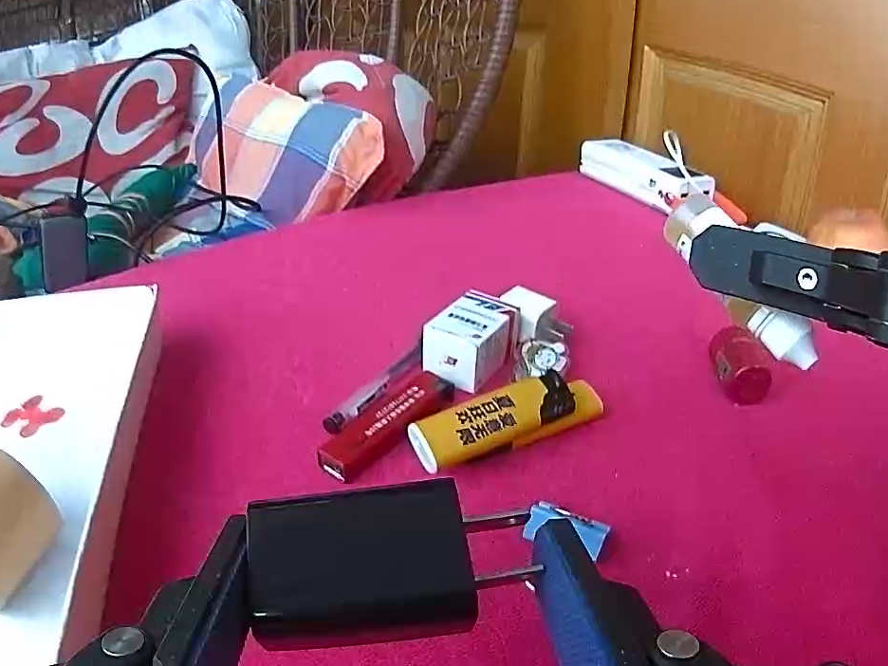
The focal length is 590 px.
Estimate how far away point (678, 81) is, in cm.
53.5
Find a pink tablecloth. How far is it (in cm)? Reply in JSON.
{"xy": [737, 530], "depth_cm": 22.2}
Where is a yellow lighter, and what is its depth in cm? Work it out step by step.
Location: (505, 426)
Endpoints: (496, 390), (515, 447)
Apparent size = sqrt((515 - 496)**2 + (447 - 390)**2) = 60 px
Physical size ~ 2.6 cm
Depth = focal length * physical size / apparent size = 590 * 2.6 / 60 = 25.6 cm
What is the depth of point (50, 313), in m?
0.307
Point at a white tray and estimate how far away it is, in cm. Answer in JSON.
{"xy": [120, 435], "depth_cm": 22.4}
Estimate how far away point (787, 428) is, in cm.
27.3
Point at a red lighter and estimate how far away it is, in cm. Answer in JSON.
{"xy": [381, 426], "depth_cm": 26.2}
